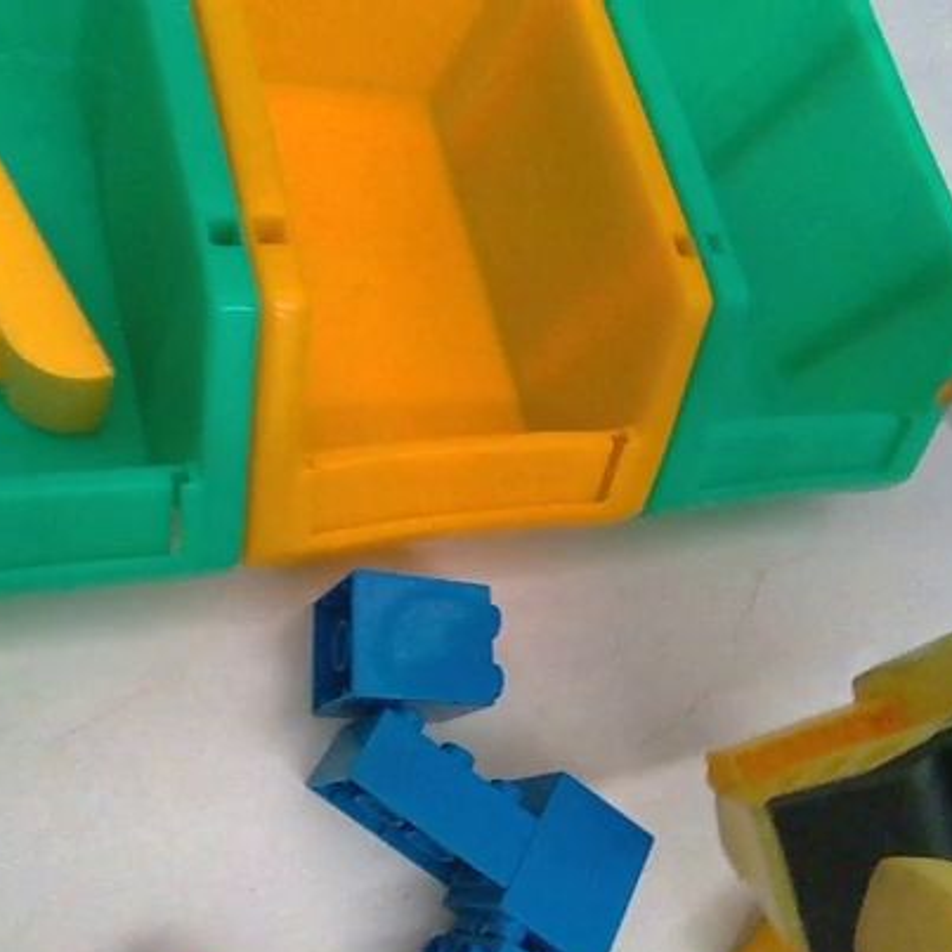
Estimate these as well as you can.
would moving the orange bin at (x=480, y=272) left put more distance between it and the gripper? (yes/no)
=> no
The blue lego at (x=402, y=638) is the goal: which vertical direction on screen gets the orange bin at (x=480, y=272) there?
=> down
